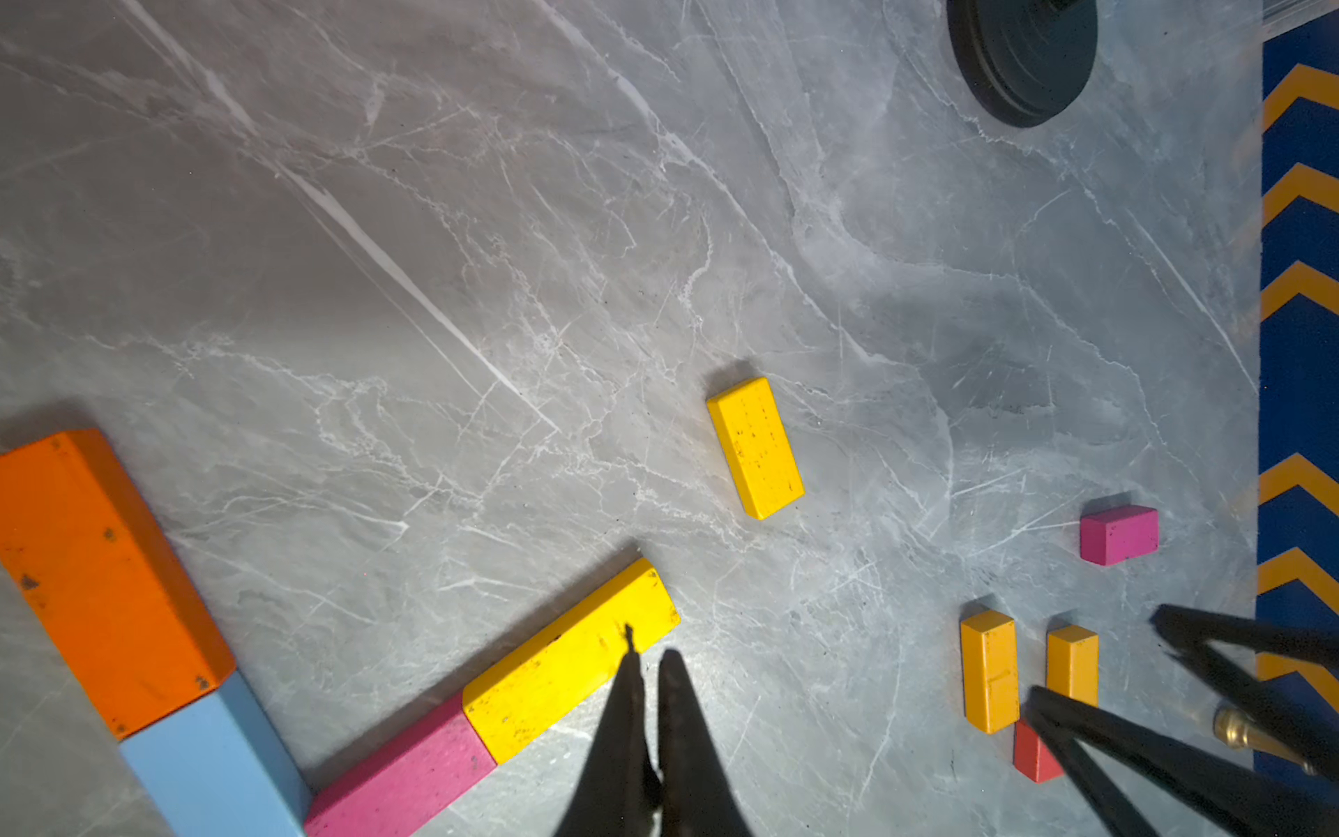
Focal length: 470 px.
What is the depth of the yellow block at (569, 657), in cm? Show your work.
Physical span ≈ 3.3 cm
Edges: (547, 627), (594, 691)
Span in the image = √((594 − 547)² + (691 − 627)²) = 79 px
Distance = focal length × physical span ÷ span in the image = 470 × 3.3 ÷ 79 = 19.6 cm
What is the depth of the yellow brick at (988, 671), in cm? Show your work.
Physical span ≈ 3.3 cm
Edges: (963, 673), (1017, 670)
Span in the image = √((1017 − 963)² + (673 − 670)²) = 54 px
Distance = focal length × physical span ÷ span in the image = 470 × 3.3 ÷ 54 = 28.7 cm
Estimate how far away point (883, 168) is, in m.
0.265
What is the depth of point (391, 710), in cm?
18.8
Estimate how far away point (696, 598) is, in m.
0.232
